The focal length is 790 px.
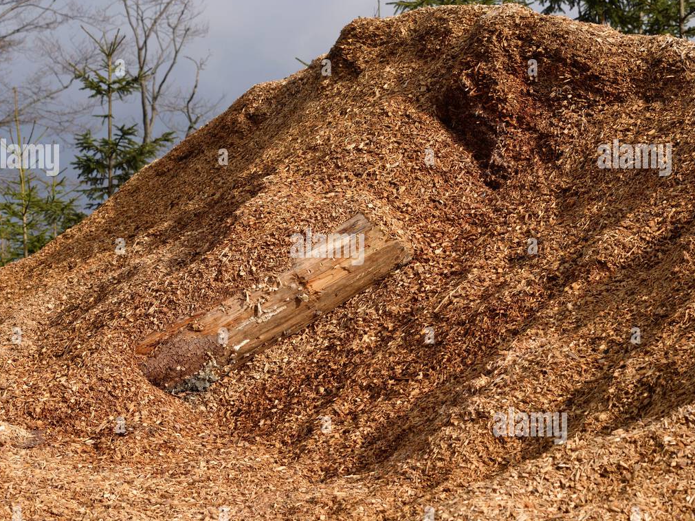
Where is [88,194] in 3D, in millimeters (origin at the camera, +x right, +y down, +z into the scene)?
(-6564, -1680, 19866)

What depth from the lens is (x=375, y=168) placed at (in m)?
8.54

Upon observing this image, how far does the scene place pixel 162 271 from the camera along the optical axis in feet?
26.5

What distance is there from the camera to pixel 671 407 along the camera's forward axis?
5.14 meters

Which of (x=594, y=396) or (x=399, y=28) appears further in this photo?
(x=399, y=28)

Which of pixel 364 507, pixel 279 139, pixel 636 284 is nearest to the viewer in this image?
pixel 364 507

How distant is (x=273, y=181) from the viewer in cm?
870

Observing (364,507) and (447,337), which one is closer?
(364,507)

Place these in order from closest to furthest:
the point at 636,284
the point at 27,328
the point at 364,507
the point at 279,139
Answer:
the point at 364,507
the point at 636,284
the point at 27,328
the point at 279,139

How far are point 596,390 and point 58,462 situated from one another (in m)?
4.15

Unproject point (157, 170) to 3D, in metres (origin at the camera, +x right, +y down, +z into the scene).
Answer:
(-2.95, -1.40, 12.20)

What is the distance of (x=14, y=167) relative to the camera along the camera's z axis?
15786 millimetres

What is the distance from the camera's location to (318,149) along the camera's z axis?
9042 millimetres

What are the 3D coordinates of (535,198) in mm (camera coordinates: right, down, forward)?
(1971, -650, 8337)

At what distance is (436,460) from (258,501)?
1.26 m

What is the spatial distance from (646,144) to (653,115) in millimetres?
553

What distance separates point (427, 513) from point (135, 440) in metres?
2.88

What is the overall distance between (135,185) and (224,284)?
5.41m

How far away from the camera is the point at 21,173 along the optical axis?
1590 centimetres

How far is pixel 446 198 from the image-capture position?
849 centimetres

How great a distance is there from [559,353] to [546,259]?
152cm

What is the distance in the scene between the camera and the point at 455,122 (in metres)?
9.11

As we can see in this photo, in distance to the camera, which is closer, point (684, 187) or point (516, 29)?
point (684, 187)
